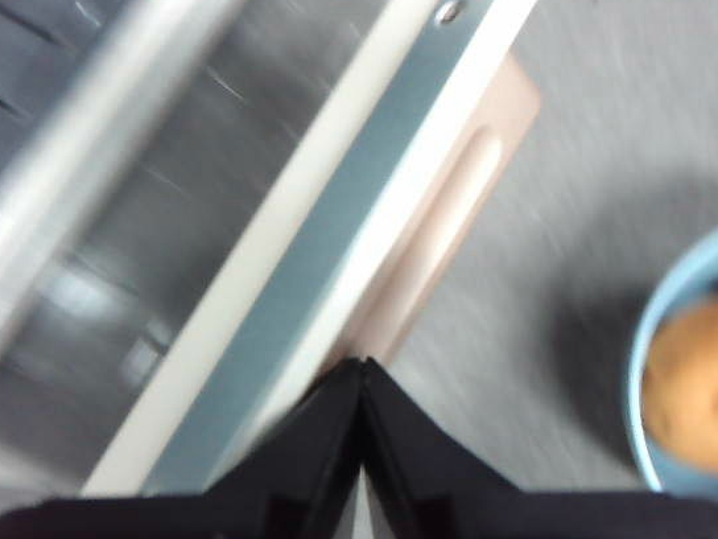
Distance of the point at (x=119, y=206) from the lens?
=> 257 millimeters.
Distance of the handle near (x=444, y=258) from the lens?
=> 143 millimeters.
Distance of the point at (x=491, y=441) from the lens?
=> 246 millimeters.
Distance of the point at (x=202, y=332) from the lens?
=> 122 millimeters.
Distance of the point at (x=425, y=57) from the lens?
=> 114 millimeters.
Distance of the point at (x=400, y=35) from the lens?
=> 118 millimeters.
